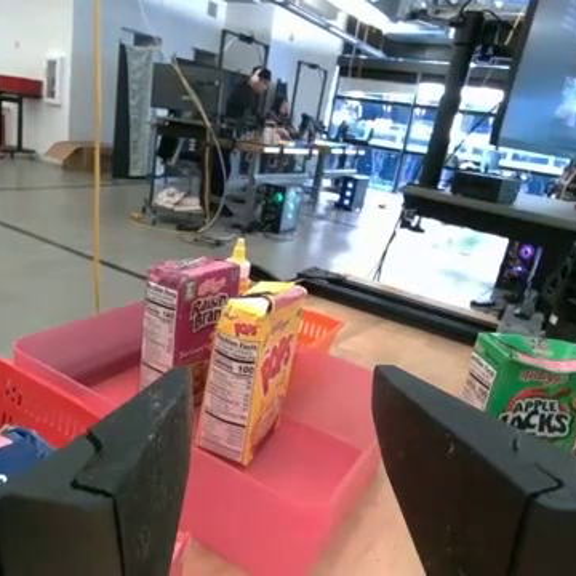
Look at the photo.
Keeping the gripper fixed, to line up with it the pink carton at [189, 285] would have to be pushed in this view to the right.
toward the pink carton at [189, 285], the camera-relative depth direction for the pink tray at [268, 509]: farther
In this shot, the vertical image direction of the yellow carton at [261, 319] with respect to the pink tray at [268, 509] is up.
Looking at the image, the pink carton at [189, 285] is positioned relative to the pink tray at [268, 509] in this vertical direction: up.
